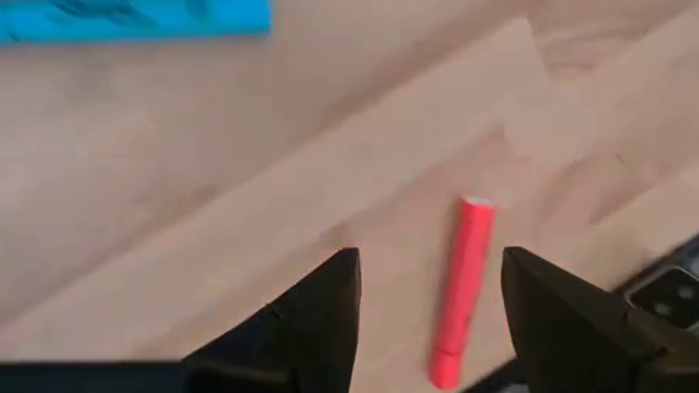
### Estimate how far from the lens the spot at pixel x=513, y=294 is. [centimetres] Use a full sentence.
The depth of the spot at pixel x=513, y=294 is 9.5 cm.

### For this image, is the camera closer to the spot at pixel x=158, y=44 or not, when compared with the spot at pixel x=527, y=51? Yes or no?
Yes

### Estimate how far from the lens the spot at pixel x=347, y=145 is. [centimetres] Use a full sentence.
The spot at pixel x=347, y=145 appears at a camera distance of 23.4 cm.

